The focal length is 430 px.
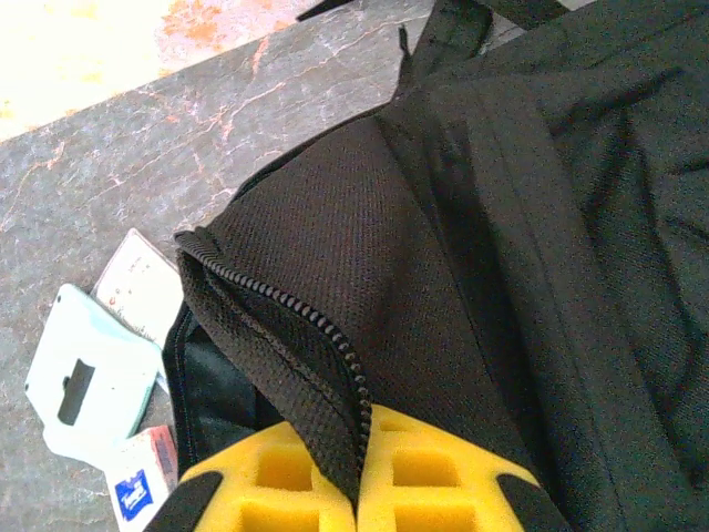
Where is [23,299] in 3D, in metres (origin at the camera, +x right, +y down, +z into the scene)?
(-0.358, 0.040, 0.458)

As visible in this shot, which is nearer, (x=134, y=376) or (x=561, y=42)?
(x=561, y=42)

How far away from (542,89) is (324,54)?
20.9 cm

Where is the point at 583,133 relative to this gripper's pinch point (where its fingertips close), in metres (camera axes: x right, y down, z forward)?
(0.120, -0.104, 0.137)

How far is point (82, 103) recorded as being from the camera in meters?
0.48

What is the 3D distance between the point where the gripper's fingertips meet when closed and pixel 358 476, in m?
0.03

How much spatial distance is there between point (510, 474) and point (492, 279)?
140 millimetres

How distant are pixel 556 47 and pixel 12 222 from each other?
571 millimetres

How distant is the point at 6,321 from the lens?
1.516 ft

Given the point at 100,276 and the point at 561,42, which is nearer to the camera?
the point at 561,42

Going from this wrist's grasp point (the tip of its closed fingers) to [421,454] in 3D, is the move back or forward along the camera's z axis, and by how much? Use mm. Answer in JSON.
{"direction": "back", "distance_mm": 23}

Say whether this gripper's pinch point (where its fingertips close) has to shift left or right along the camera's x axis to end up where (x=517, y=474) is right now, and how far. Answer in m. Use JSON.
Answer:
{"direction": "right", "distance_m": 0.023}

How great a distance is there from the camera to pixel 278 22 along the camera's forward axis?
0.40 metres

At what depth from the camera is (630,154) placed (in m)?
0.23

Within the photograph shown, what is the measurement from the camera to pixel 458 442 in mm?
73

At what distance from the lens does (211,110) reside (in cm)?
40.8

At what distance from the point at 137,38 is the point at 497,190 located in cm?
38.1

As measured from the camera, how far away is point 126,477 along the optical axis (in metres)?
0.33

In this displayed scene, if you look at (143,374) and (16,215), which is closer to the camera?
(143,374)

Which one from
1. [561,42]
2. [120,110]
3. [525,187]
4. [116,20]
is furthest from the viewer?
[120,110]

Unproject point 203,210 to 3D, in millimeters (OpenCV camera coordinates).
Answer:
(-140, -47, 388)

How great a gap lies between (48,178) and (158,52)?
19.9 cm

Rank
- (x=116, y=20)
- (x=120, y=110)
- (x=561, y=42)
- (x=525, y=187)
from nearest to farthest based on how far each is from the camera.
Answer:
1. (x=525, y=187)
2. (x=561, y=42)
3. (x=116, y=20)
4. (x=120, y=110)

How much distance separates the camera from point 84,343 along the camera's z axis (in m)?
0.36

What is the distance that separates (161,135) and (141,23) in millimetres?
98

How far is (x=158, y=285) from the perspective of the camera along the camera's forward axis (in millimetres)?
381

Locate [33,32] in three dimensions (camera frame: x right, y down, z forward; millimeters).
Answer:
(-294, -208, 389)
